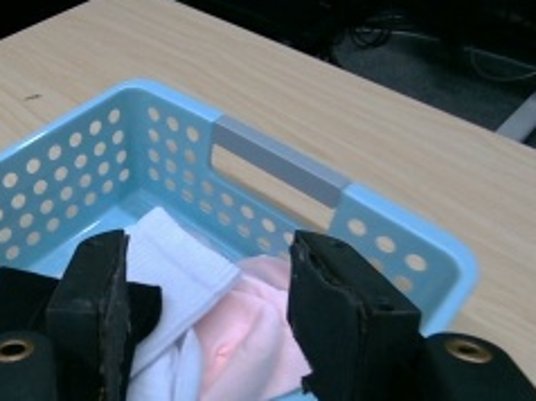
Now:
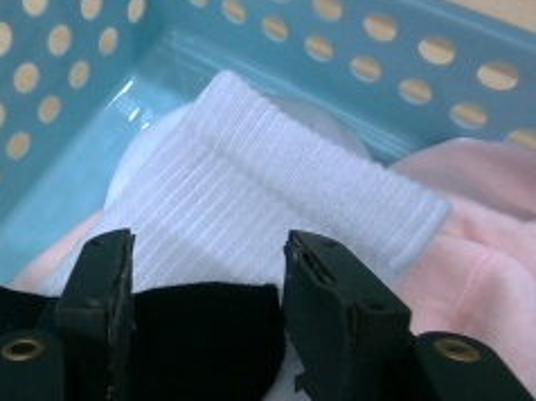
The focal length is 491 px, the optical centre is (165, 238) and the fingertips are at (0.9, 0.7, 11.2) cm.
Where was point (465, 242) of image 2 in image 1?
[254, 296]
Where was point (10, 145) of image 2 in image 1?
[49, 223]
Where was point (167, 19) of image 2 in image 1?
[138, 182]
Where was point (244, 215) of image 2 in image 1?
[157, 269]
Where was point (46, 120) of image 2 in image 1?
[69, 216]
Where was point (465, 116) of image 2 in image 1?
[262, 243]
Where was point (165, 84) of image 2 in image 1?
[131, 213]
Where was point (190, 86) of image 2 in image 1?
[142, 214]
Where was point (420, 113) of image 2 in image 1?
[245, 241]
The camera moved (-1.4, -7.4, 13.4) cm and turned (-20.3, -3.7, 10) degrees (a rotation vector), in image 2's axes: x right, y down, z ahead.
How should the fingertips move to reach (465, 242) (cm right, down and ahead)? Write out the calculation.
Match in image 1: (254, 296)
Lens distortion: small
Without the rotation = (254, 296) rotated by (20.3, 3.7, -10) degrees = (284, 100)
Disparity in x = 284 - 465 = -181 px
Pixels from centre = 284 - 165 = 119 px
Depth = (focal length · move right - pixels from centre · move ahead) / disparity = (491 · (-1.4) - 119 · 13.4) / (-181) = (-687.4 - 1594.6) / (-181) = -2282 / (-181) = 12.6 cm
Right of the camera = (x - centre x) · depth / focal length = (465 - 165) · 12.6 / 491 = 7.7 cm
Down from the camera = (y - centre y) · depth / focal length = (242 - 238) · 12.6 / 491 = 0.1 cm
From the fingertips = (right, down, depth) - fingertips = (7.7, 0.1, 12.6) - (0.9, 0.7, 11.2) = (6.8, -0.6, 1.4) cm
Between the fingers? no
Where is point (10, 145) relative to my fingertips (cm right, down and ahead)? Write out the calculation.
Match in image 1: (49, 223)
Lens distortion: small
Without the rotation = (49, 223) rotated by (20.3, 3.7, -10) degrees = (59, 61)
Disparity in y = 61 - 145 = -84 px
Pixels from centre = 61 - 238 = -177 px
Depth = (focal length · move down - pixels from centre · move ahead) / disparity = (491 · (-7.4) - (-177) · 13.4) / (-84) = (-3633.4 - (-2371.8)) / (-84) = -1261.6 / (-84) = 15.0 cm
Right of the camera = (x - centre x) · depth / focal length = (10 - 165) · 15.0 / 491 = -4.7 cm
Down from the camera = (y - centre y) · depth / focal length = (145 - 238) · 15.0 / 491 = -2.8 cm
From the fingertips = (right, down, depth) - fingertips = (-4.7, -2.8, 15.0) - (0.9, 0.7, 11.2) = (-5.6, -3.5, 3.8) cm
Between the fingers? no
